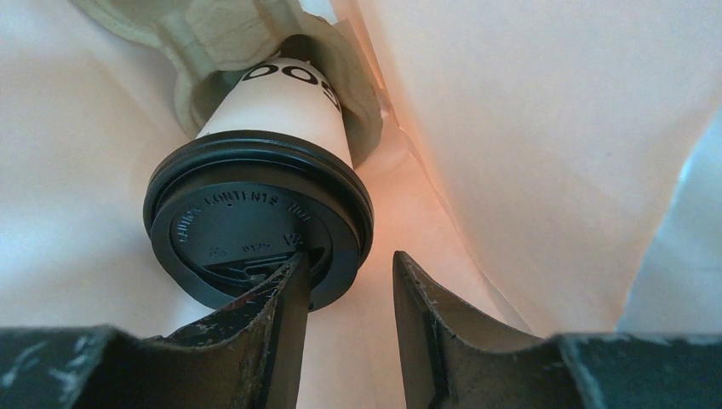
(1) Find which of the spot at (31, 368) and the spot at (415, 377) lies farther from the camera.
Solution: the spot at (415, 377)
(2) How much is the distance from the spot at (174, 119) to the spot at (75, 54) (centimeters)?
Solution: approx. 5.4 centimetres
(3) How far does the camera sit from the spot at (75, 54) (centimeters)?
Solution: approx. 18.3 centimetres
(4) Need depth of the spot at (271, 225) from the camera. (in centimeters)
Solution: approx. 12.9 centimetres
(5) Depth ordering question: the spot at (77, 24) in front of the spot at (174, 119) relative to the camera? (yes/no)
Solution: yes
